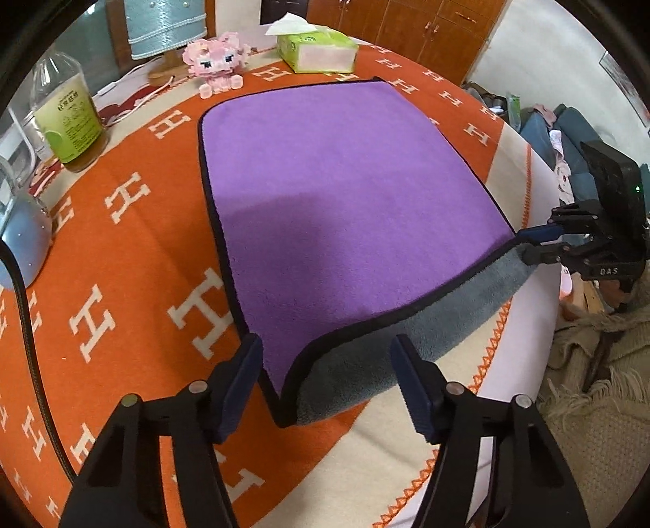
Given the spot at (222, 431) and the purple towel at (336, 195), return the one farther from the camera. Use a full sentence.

As for the spot at (222, 431) and the purple towel at (336, 195), the farther away is the purple towel at (336, 195).

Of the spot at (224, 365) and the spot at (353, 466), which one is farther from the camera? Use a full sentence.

Of the spot at (353, 466) and the spot at (224, 365), the one sitting further away is the spot at (353, 466).

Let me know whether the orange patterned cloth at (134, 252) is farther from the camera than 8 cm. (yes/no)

Yes

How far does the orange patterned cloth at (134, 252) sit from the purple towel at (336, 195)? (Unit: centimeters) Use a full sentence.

As the crow flies, the purple towel at (336, 195) to the orange patterned cloth at (134, 252) is 17 cm.

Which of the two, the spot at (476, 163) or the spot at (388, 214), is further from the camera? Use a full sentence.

As for the spot at (476, 163) and the spot at (388, 214), the farther away is the spot at (476, 163).

